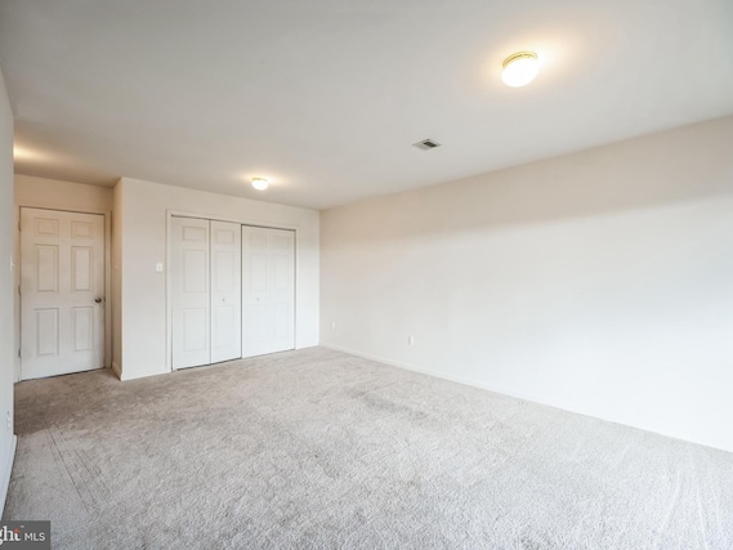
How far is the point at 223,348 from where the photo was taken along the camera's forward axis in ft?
16.6

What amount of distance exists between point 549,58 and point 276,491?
9.68ft

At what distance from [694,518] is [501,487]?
995mm

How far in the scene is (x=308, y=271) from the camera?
241 inches

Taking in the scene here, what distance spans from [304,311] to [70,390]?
3.20 m

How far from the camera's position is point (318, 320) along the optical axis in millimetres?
6248

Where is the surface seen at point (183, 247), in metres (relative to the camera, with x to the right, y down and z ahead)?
(-2.52, -0.38, 4.69)

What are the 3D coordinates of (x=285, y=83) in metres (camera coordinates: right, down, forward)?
(-0.51, -1.21, 2.12)

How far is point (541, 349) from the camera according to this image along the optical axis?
3424mm

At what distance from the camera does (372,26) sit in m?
1.63

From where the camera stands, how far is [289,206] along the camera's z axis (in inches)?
229

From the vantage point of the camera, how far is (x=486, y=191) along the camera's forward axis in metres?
3.90

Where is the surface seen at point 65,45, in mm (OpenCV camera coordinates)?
(-1588, -1210, 1804)

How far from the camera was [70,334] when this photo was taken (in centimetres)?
446

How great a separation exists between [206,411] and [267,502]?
1585 mm

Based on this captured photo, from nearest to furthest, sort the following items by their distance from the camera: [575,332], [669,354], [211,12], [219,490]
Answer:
[211,12] → [219,490] → [669,354] → [575,332]

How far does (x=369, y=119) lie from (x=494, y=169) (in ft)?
6.05

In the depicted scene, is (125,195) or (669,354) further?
(125,195)

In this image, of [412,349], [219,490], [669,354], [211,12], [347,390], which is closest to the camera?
[211,12]

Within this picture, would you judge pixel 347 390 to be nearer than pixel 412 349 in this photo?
Yes

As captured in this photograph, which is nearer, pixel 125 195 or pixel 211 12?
pixel 211 12

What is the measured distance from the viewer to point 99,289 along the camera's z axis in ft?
15.4

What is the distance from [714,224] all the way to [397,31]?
279 centimetres
